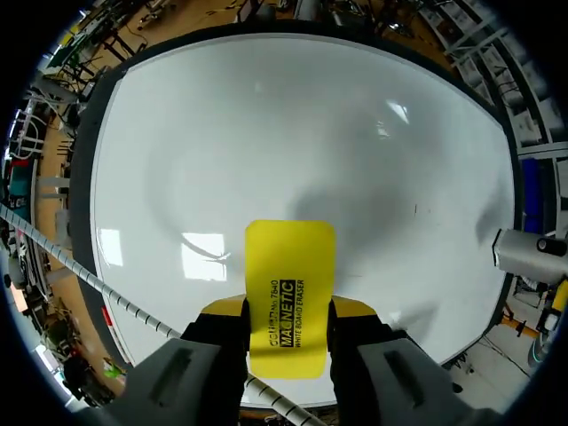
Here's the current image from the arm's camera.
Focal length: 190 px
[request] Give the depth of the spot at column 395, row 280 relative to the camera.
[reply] About 18.6 cm from the camera.
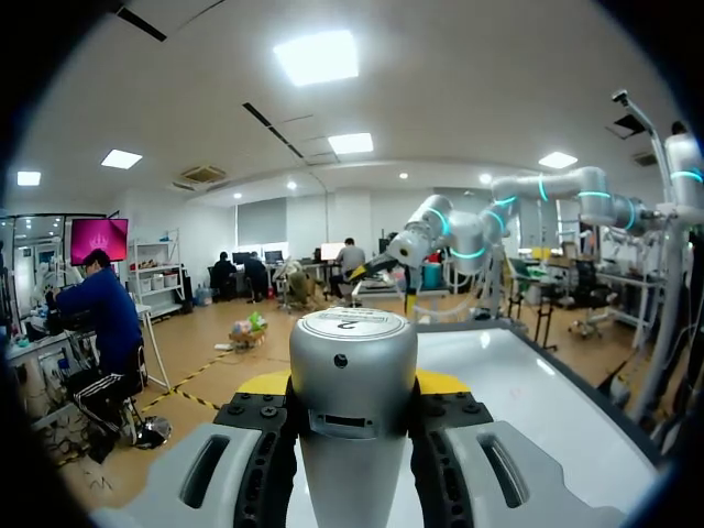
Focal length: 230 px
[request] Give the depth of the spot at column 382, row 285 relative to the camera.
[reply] About 177.9 cm from the camera.
